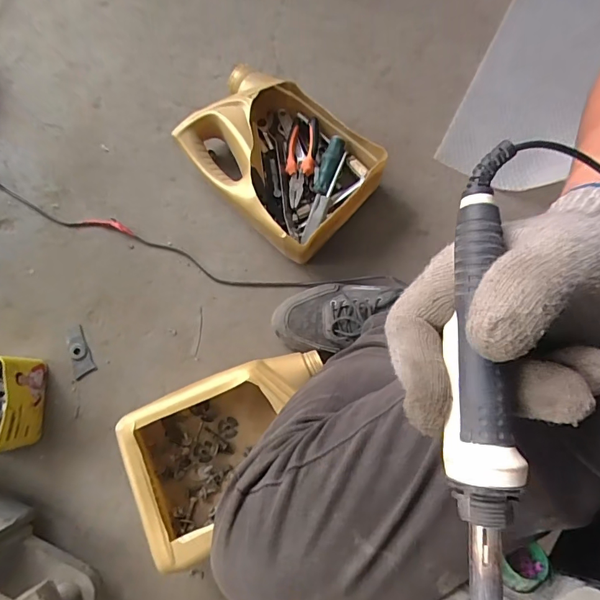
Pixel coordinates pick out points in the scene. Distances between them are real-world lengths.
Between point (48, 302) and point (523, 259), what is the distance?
0.721m

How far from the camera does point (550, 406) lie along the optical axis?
6.88 inches

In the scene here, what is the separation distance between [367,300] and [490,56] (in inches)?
22.50

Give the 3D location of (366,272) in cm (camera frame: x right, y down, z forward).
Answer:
(10.9, -4.5, 71.4)

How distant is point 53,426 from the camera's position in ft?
2.162

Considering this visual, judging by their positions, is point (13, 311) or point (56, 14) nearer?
point (13, 311)

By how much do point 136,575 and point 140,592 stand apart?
2.3cm

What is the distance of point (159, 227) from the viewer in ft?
2.352

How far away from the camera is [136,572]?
2.025ft

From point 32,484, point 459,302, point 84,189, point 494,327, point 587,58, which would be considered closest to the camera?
point 494,327

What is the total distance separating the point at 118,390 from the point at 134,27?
2.141ft

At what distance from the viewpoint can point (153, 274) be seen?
70.3cm

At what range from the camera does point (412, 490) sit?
0.241 m

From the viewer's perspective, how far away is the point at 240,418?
0.651m

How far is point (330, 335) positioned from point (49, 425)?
1.477ft

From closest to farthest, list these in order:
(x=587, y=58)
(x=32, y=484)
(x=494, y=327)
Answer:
1. (x=494, y=327)
2. (x=32, y=484)
3. (x=587, y=58)

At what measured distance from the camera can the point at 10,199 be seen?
72.6 cm

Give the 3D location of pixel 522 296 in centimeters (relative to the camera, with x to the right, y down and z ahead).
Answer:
(8.2, -0.1, 15.9)

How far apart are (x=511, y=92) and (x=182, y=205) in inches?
24.41

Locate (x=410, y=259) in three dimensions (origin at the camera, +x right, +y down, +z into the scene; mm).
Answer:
(183, -67, 713)

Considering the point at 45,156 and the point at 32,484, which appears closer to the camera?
the point at 32,484

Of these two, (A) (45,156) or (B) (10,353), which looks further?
(A) (45,156)

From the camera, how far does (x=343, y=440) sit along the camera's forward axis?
270 mm
